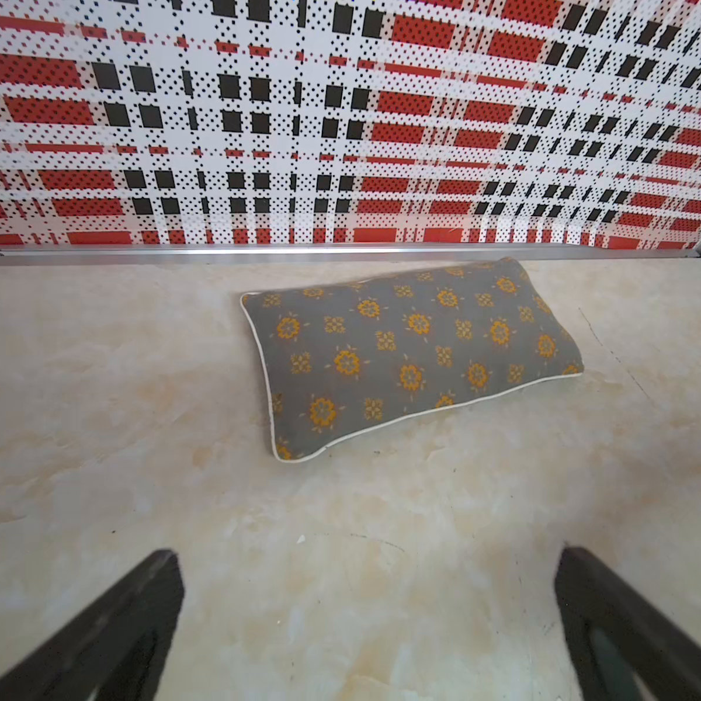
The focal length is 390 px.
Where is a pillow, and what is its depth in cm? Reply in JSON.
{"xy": [378, 351], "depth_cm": 37.6}
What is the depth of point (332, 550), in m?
0.322
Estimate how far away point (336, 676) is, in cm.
27.5
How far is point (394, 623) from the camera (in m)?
0.300
